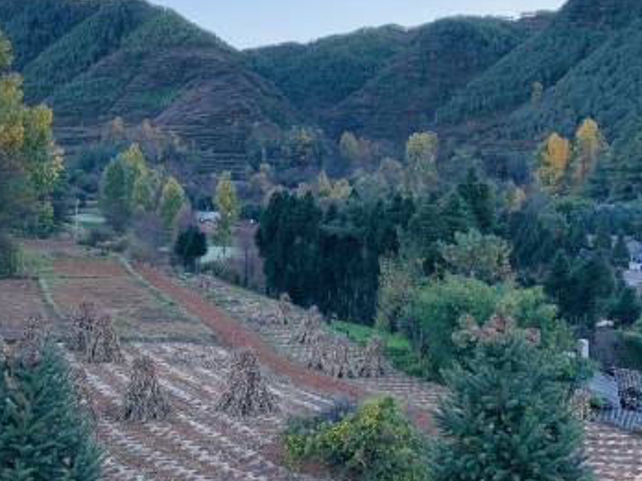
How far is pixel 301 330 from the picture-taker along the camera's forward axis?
18.5 meters

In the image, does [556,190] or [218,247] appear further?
[556,190]

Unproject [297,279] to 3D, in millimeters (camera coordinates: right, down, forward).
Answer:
(-773, 1250, 28235)

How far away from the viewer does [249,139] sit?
75840mm

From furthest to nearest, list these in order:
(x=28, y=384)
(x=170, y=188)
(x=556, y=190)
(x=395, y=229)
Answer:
(x=556, y=190)
(x=170, y=188)
(x=395, y=229)
(x=28, y=384)

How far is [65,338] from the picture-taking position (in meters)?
15.5

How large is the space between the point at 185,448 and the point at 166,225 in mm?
26611

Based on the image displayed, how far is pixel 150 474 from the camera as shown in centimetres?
906

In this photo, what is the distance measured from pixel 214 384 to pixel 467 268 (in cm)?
947

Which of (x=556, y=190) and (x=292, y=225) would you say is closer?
(x=292, y=225)

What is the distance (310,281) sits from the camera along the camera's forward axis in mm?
27968

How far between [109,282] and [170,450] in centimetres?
1435

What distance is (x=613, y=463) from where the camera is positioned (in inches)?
436

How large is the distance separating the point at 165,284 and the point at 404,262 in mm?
6867

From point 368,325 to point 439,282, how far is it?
299 inches

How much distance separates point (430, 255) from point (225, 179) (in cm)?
1819

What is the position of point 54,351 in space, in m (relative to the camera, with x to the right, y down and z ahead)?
(-1.56, 0.65, 4.94)

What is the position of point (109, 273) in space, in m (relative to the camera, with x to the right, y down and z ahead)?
(-6.33, 1.00, 25.54)

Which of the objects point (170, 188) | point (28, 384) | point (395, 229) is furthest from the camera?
point (170, 188)

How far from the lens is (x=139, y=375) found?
11.3 meters

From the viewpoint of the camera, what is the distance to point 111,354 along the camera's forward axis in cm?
1454

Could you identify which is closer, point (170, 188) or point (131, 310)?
point (131, 310)

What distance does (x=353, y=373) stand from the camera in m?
16.5
